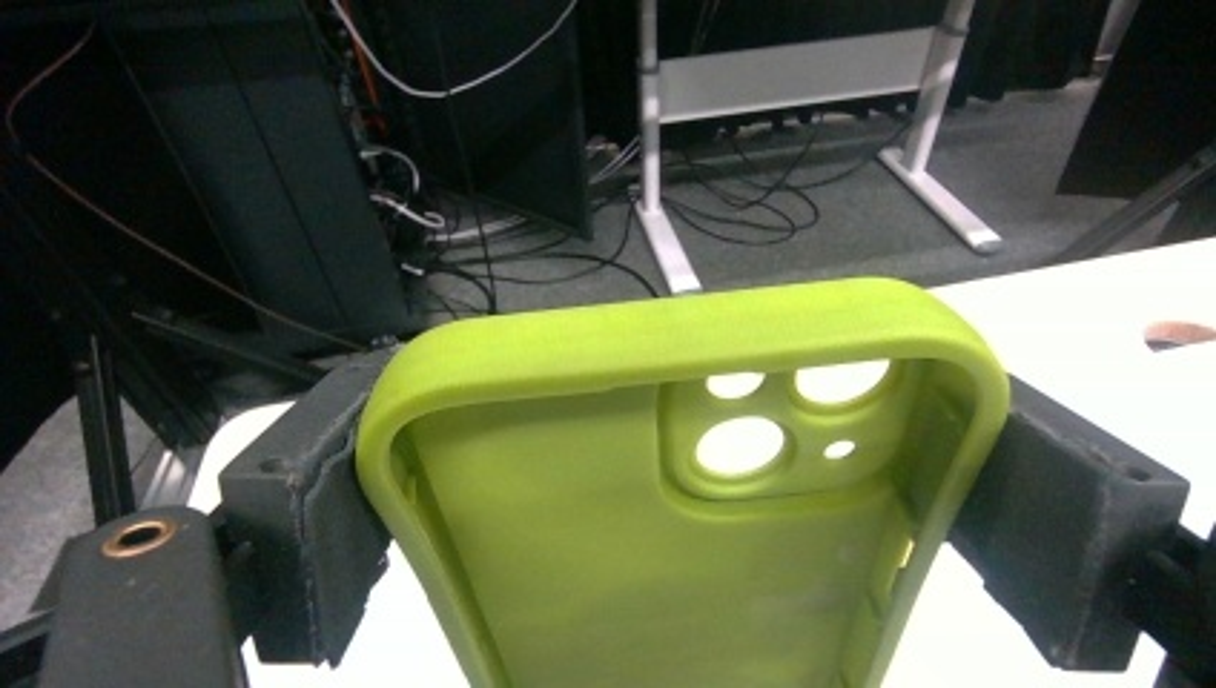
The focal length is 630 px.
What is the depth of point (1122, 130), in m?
1.30
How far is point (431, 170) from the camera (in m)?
1.58
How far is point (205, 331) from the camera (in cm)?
109.6
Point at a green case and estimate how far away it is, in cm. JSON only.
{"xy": [640, 551], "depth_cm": 9.2}
